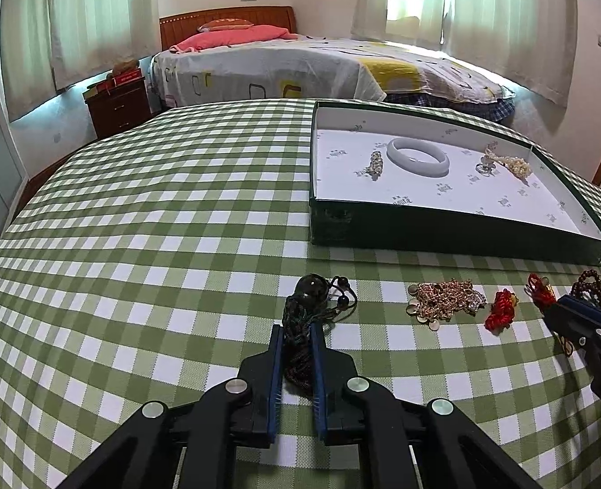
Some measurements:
Q: Using depth, how far is pixel (136,247) from pixel (487,424)? No need to be exact.
A: The 3D distance between pixel (136,247) and pixel (487,424) comes to 241 mm.
Q: Find the depth of pixel (137,362). No need to be exact.
A: The camera sees pixel (137,362) at a depth of 113 mm.
Q: Guess how far pixel (487,424) is from the lens. No need to be exact.
A: Measured from the camera, pixel (487,424) is 87 mm away.
Q: From where this photo was taken, how far away is pixel (136,247)? No need to be exact.
A: Measured from the camera, pixel (136,247) is 172 mm away.
Q: Find the depth of pixel (267,183). No need to be exact.
A: Relative to the camera, pixel (267,183) sits at a depth of 224 mm.
